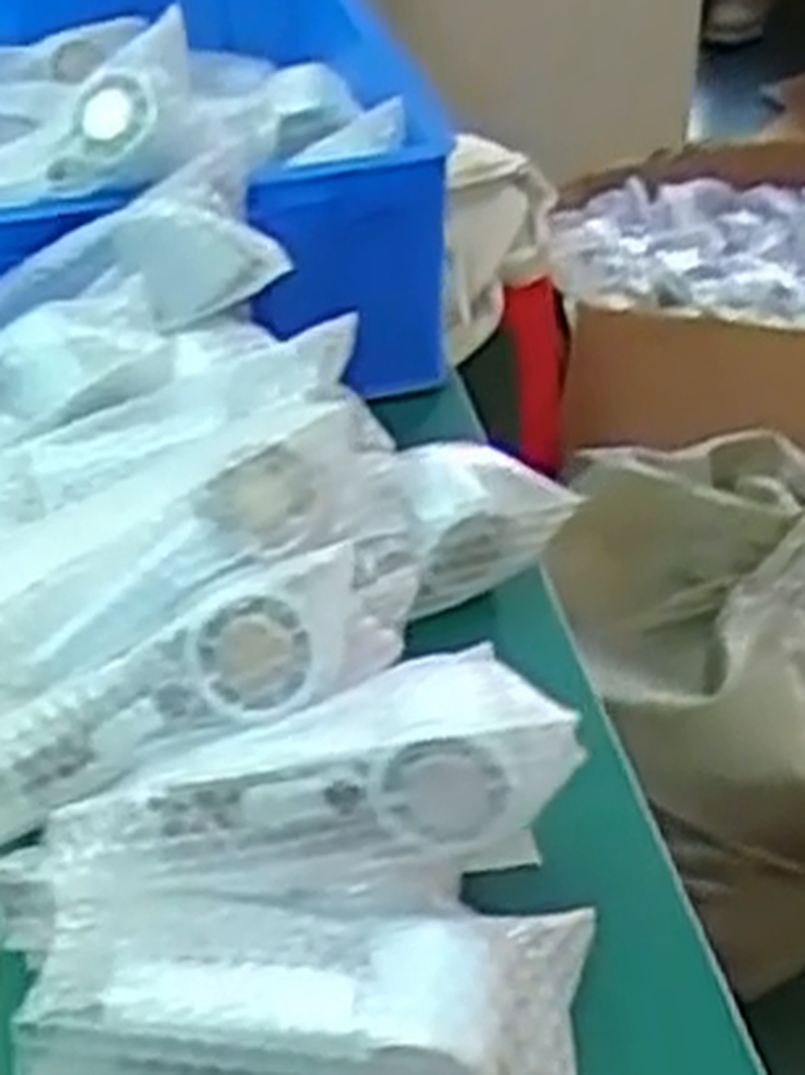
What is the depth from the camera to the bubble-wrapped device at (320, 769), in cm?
65.8
